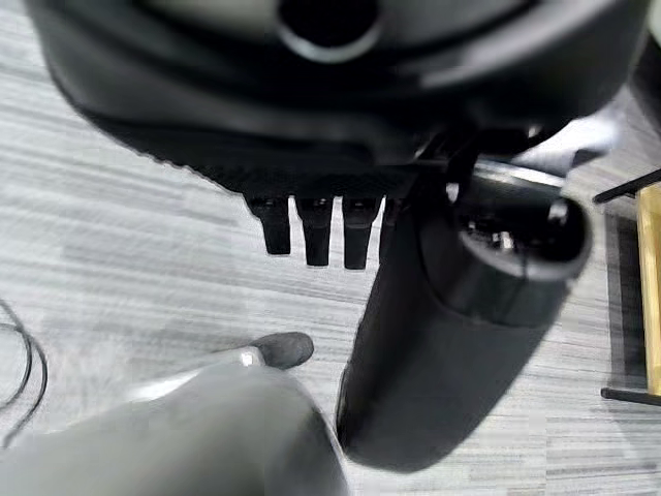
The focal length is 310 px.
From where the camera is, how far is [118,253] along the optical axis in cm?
49.6

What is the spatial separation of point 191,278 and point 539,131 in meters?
0.55

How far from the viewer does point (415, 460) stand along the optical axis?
0.08 metres

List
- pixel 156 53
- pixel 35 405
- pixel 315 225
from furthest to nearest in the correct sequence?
pixel 35 405 → pixel 315 225 → pixel 156 53

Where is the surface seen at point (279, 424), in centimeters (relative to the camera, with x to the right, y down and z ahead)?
(-2.7, 6.7, 12.8)

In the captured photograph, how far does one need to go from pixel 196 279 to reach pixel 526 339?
542 millimetres

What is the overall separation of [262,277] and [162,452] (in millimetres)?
436

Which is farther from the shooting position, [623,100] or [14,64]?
[623,100]

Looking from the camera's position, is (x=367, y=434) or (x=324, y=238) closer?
(x=367, y=434)

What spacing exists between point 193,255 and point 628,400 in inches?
39.15

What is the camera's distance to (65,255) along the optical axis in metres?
0.48

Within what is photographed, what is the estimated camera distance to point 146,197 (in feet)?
1.70

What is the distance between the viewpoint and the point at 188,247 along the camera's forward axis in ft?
1.72

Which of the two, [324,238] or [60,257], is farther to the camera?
[60,257]

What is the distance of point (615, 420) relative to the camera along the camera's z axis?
754mm

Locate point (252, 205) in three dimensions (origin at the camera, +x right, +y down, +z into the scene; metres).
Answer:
(-0.034, -0.020, 0.115)

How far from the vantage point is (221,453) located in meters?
0.11

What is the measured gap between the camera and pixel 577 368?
74.4cm

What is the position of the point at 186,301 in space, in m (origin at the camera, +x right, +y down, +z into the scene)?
(-0.259, 0.066, 0.511)

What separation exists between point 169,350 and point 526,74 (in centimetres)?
56.8

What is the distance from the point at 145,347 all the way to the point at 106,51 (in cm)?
54.9

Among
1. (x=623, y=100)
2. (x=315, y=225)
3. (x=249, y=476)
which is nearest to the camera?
(x=249, y=476)

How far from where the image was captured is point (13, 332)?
0.45 meters
